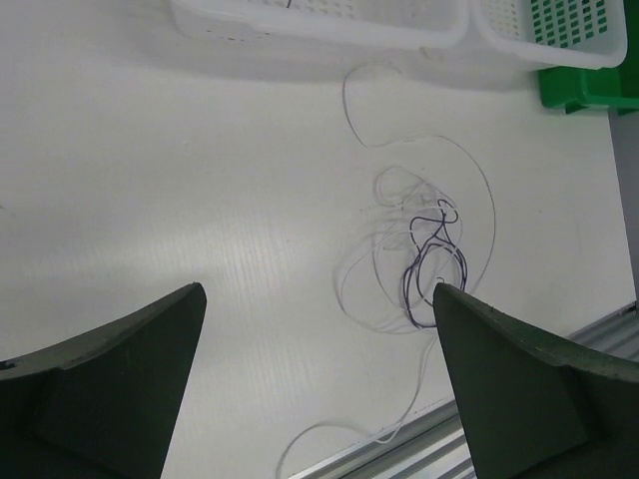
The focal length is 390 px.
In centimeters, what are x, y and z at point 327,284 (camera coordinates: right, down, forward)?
(0.6, 3.8, 37.7)

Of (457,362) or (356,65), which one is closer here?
(457,362)

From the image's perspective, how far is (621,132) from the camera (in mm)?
664

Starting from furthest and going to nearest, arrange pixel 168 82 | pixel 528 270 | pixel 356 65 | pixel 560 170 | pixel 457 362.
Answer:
pixel 560 170 > pixel 528 270 > pixel 356 65 > pixel 168 82 > pixel 457 362

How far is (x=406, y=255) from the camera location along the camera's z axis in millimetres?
423

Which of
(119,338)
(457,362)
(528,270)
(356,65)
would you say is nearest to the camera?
(119,338)

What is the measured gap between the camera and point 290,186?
363 mm

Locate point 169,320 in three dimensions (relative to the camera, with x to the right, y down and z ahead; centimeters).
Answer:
(-4.5, 2.2, 11.6)

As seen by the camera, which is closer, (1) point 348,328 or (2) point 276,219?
(2) point 276,219

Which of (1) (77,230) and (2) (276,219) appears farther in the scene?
(2) (276,219)

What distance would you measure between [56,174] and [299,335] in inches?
9.09

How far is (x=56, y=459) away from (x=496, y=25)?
0.613 meters

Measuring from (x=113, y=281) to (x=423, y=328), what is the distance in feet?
1.010

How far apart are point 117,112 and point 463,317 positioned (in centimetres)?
29.7

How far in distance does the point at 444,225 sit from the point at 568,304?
10.29 inches

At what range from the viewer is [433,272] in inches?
17.31

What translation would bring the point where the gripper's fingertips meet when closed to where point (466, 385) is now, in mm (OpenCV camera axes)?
(45, 25, -33)

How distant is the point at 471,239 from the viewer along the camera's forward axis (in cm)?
47.1

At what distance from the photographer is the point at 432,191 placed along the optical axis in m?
0.446

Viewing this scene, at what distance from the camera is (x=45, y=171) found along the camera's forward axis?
0.275 meters

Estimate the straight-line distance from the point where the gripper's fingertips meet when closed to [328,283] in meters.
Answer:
0.229

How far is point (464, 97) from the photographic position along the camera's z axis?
0.478m

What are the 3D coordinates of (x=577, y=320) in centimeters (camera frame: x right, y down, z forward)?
(37.2, 10.9, 56.4)

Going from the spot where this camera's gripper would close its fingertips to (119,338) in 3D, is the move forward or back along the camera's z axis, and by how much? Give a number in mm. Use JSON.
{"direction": "back", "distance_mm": 59}

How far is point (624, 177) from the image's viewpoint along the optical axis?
67.0 centimetres

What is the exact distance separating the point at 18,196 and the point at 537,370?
321mm

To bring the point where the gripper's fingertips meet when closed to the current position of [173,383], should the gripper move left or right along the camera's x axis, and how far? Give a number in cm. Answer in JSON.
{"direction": "left", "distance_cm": 4.4}
